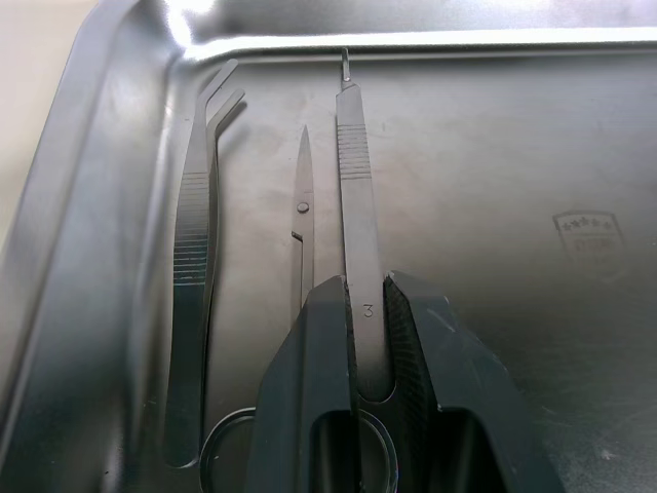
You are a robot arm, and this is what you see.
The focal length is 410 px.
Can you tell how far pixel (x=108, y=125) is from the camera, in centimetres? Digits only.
11.9

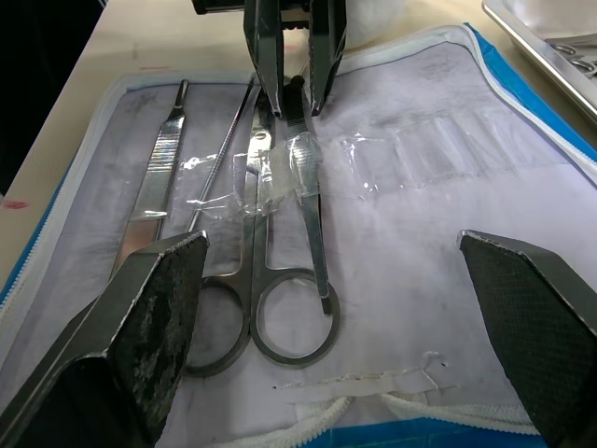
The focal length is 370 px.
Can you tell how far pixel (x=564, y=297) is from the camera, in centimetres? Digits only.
6.1

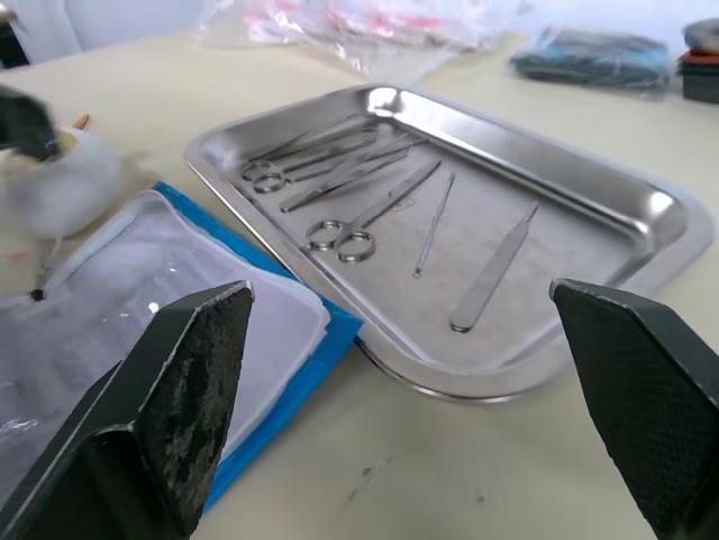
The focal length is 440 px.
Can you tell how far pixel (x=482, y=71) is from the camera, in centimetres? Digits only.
48.0

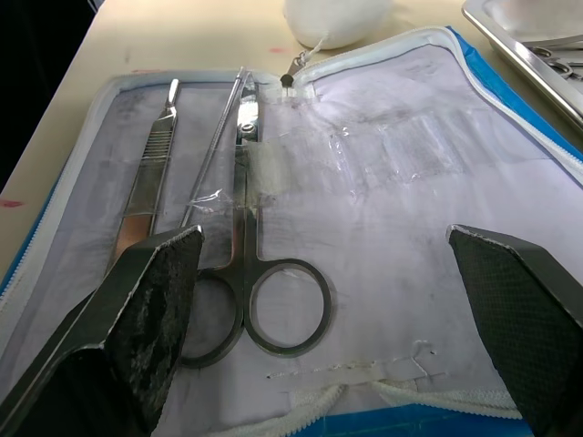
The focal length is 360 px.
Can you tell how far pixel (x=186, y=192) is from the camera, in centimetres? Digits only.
12.2

